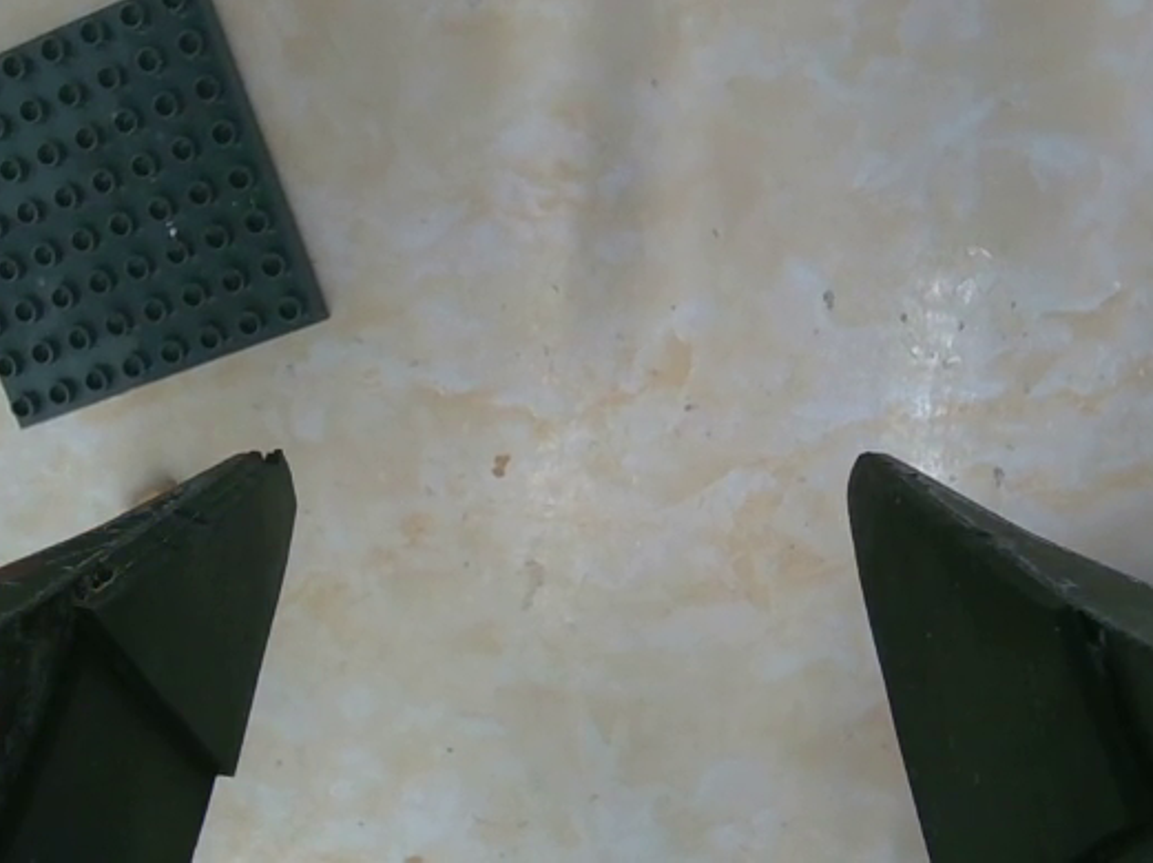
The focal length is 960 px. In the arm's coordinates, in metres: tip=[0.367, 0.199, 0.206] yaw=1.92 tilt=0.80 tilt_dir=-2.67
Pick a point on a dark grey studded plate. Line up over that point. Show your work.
Dark grey studded plate: at (87, 153)
Going straight down, the gripper lands at: (640, 354)
Gap right in the image: about -0.197 m
Gap up in the image: about 0.071 m
Image right, in the arm's axes = (cos(yaw), sin(yaw)) = (cos(1.92), sin(1.92)) = (-0.342, 0.940)
Image up, in the arm's axes = (-sin(yaw), cos(yaw)) = (-0.940, -0.342)
Move = gap right * image right + gap up * image up = -0.197 * (-0.342, 0.940) + 0.071 * (-0.940, -0.342) = (0.001, -0.209) m
Target = tip + move = (0.367, 0.199) + (0.001, -0.209) = (0.368, -0.010) m
Length of the move = sqrt(0.001^2 + (-0.209)^2) = 0.209 m
Lined up already (within 0.02 m)? 0.209 >= 0.02, so no
